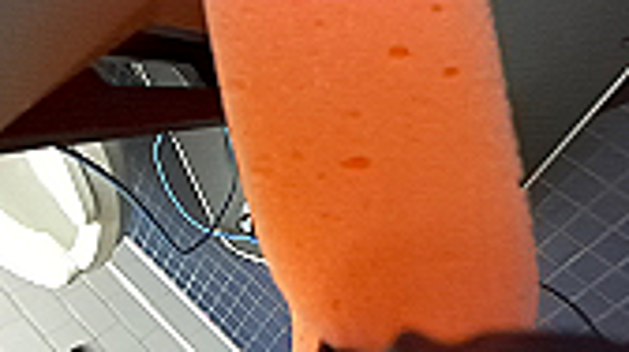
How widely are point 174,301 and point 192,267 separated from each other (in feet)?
0.486

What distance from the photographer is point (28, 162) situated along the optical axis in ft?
1.959

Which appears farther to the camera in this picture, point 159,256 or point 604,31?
point 159,256

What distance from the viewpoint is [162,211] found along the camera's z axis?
3.353 ft

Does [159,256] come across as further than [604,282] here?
Yes

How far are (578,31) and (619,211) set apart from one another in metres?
0.405

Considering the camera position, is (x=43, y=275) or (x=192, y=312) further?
(x=192, y=312)

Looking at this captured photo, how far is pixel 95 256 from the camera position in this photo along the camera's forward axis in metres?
0.523

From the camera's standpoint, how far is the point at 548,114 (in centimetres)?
29.7

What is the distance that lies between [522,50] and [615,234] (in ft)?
1.452

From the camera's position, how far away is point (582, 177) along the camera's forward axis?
0.534 meters

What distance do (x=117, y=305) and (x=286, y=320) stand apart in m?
0.523

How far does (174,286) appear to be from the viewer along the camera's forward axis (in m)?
1.103

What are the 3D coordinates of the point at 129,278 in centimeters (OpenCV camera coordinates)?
(-57.8, 32.8, 106.7)

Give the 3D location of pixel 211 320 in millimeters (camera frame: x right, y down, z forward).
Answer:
(-307, 462, 1065)

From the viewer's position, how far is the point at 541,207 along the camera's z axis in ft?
1.876

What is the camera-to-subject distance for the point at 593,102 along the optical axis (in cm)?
28.2

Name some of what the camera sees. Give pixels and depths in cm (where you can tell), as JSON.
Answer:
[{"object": "sponge", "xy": [376, 170]}, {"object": "floor", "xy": [582, 234], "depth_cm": 55.5}]
